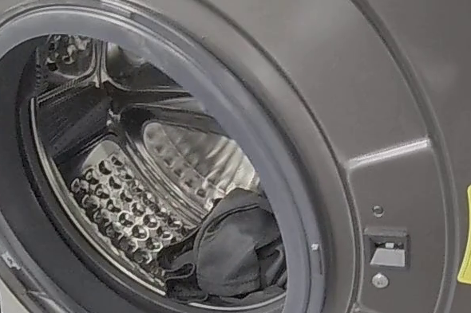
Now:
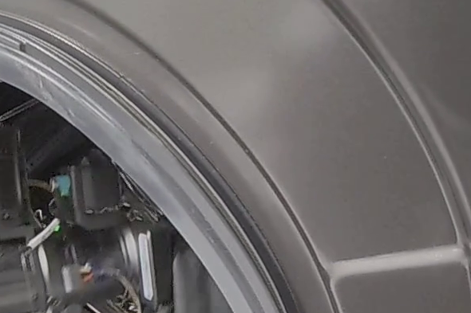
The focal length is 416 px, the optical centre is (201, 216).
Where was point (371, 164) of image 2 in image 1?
[371, 84]
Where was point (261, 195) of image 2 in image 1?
[299, 115]
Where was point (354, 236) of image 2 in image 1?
[360, 138]
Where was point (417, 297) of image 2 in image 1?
[404, 177]
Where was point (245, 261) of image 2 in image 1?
[288, 161]
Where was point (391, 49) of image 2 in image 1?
[381, 14]
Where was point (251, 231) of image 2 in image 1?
[290, 142]
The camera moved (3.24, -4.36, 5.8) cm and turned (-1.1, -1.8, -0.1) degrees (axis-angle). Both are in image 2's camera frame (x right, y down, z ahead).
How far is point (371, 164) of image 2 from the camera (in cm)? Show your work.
In image 1: (371, 84)
Lens distortion: too large to triangulate
Estimated depth ≈ 9.6 cm
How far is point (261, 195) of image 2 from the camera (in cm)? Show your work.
In image 1: (299, 115)
Lens distortion: small
With the camera's turn undone = (299, 115) rotated by (1.1, 1.8, 0.1) degrees = (314, 106)
Disparity in y = 106 - 195 = -89 px
Pixels from centre = 106 - 216 = -110 px
Depth = (focal length * move down - pixels from centre * move ahead) / disparity = (416 * (-4.36) - (-110) * 5.8) / (-89) = (-1813.76 - (-638)) / (-89) = -1175.76 / (-89) = 13.2 cm
